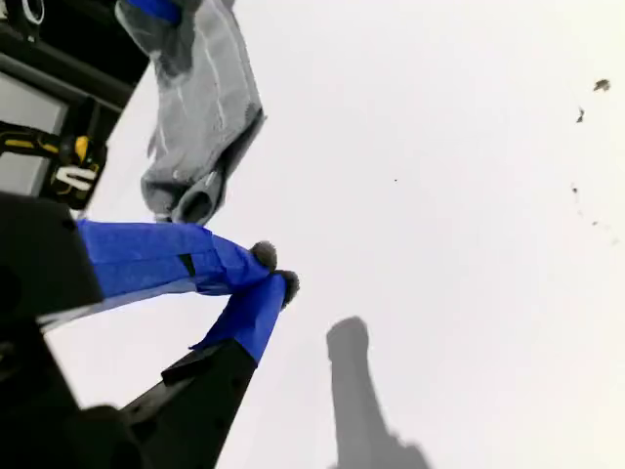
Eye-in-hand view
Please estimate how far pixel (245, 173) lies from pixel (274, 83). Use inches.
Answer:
Straight line: 2.3 in.
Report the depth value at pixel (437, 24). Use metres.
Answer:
Depth: 0.166 m.
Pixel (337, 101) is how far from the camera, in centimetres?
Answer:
About 20.7 cm from the camera.
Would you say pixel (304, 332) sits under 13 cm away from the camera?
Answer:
no
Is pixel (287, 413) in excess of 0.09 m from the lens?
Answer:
yes
